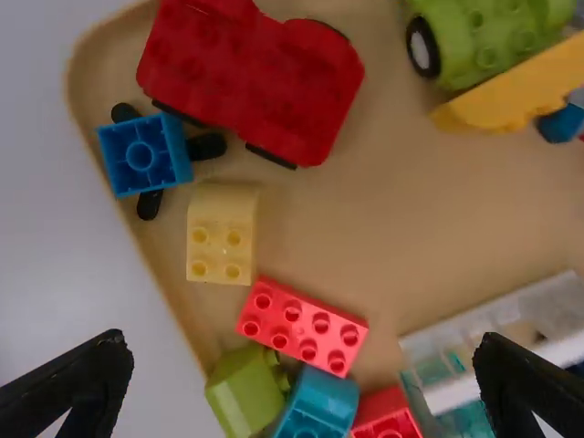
Prompt: Along the gripper's forward direction, how far do the fingertips have left to the red block at column 323, row 337? I need it in cm. Digits only.
Response: 6.9

Prompt: What about the curved yellow block at column 527, row 91, within 30cm of the jaw tips?
Response: yes

Prompt: Find: distance between gripper tips and the tray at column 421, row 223. I need it in cm. Digits only.
Response: 11.1

Prompt: Camera view: the red block at column 323, row 337 left or right of the gripper?
Response: right

